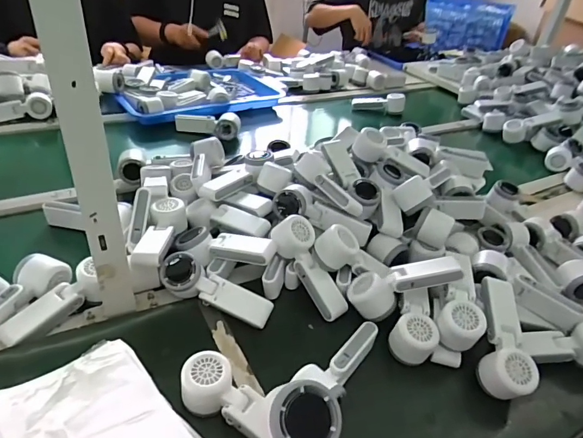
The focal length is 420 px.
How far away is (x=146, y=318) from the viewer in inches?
23.50

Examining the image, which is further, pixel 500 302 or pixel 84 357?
pixel 500 302

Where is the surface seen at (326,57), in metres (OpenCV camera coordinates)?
(0.130, -0.606, 1.587)

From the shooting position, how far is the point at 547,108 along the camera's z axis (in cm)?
124.5

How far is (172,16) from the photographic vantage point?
5.420ft

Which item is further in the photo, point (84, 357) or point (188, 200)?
point (188, 200)

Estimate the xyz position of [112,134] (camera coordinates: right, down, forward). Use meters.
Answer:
(-0.476, -0.224, 1.126)

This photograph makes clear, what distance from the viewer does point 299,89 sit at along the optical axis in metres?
1.446

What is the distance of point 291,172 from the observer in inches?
30.53

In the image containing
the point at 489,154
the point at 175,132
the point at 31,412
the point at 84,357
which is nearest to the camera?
the point at 31,412

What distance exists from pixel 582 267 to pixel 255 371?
22.90 inches

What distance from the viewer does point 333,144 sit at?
2.648 ft

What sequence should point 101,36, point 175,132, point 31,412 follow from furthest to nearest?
point 101,36, point 175,132, point 31,412

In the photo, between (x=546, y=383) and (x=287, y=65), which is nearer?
(x=546, y=383)

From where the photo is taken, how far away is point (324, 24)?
6.086ft

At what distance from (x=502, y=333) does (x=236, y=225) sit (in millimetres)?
423

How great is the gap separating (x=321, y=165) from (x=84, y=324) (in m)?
0.460

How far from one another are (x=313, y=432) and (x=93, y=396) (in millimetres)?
257

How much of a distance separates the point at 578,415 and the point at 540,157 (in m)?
0.856

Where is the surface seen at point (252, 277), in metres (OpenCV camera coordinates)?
(-0.063, 0.093, 0.675)

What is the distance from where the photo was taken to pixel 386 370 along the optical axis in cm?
58.6

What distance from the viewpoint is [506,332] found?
57.8 cm

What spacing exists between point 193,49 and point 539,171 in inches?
50.08
